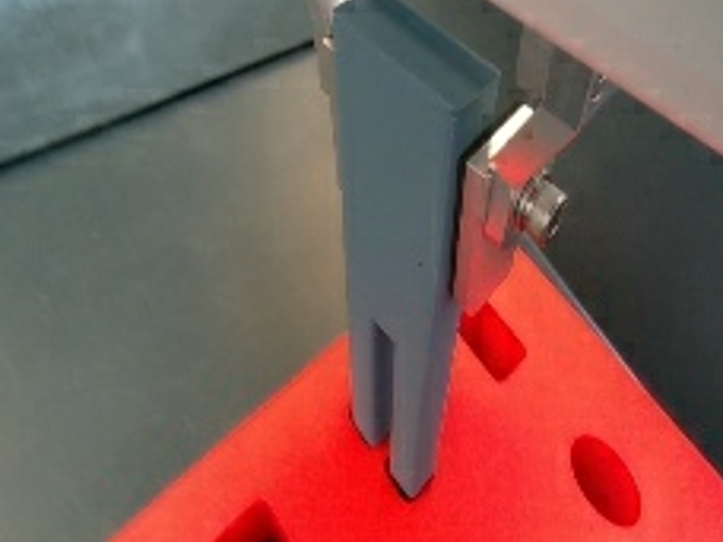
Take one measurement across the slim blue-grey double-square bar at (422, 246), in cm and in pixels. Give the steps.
Physical span ≈ 14.5 cm
Edges: (413, 12), (431, 475)
Span in pixels = √((431 − 413)² + (475 − 12)²) = 463 px
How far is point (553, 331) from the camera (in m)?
0.27
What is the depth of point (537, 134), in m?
0.10
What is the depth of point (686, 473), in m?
0.24
